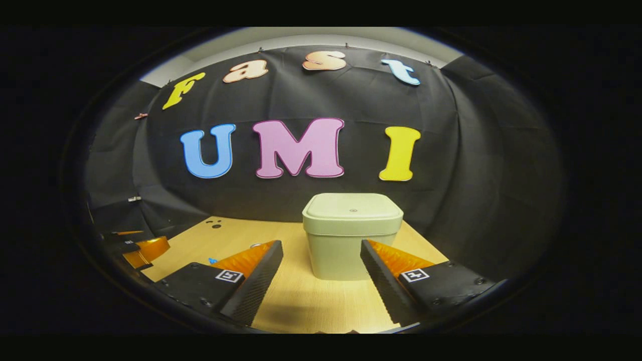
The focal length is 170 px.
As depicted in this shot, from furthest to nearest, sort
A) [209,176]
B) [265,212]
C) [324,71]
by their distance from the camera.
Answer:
[265,212], [209,176], [324,71]

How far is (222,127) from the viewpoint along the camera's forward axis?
0.557 metres

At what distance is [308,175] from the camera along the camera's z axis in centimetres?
67.6

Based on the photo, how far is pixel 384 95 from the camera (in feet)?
1.767

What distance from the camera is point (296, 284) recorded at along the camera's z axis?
390 mm

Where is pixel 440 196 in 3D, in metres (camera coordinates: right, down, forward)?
(0.670, 0.076, 0.702)

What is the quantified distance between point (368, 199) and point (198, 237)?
0.821 metres

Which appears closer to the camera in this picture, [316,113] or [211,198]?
[316,113]

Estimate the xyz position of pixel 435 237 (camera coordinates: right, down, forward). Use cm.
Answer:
(69.3, 36.6, 72.9)

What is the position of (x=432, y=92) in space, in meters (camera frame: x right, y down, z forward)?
(0.561, -0.531, 0.509)

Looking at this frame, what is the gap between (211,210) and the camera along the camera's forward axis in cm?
75.7

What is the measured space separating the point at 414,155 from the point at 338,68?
0.559m

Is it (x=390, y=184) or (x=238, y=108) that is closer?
(x=238, y=108)

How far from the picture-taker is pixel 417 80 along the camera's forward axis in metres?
0.498

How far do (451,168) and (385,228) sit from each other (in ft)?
2.249

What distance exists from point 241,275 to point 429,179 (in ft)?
2.813

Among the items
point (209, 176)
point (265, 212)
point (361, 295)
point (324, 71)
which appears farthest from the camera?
point (265, 212)

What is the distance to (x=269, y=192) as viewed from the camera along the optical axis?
2.355 feet

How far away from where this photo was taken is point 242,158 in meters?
0.628

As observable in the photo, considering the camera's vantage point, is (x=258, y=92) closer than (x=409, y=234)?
Yes

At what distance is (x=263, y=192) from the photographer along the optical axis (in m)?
0.717

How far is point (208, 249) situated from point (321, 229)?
1.932ft

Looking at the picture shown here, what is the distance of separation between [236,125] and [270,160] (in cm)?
23.9
